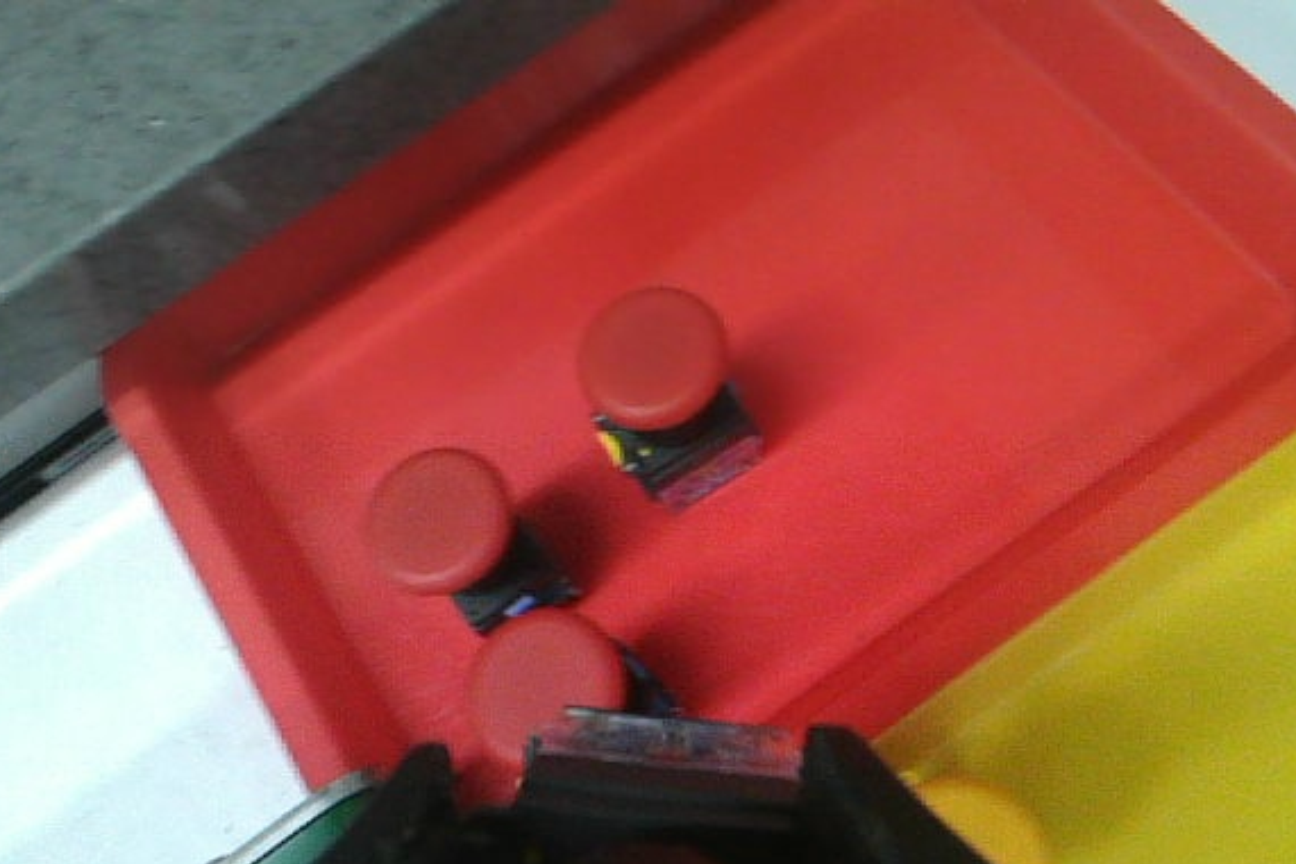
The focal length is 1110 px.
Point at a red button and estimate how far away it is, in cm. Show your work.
Location: (654, 350)
Endpoints: (579, 359), (727, 359)
Apparent size = 727 - 579 = 148 px
Actual size ~ 3.7 cm
Distance = focal length * actual size / apparent size = 1110 * 3.7 / 148 = 27.8 cm
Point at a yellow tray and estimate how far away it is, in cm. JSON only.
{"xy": [1167, 715], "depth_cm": 30.0}
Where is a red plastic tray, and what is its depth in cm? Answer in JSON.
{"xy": [1022, 255], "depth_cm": 34.5}
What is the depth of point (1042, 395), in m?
0.330
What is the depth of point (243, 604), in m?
0.332
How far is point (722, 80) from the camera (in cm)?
38.5
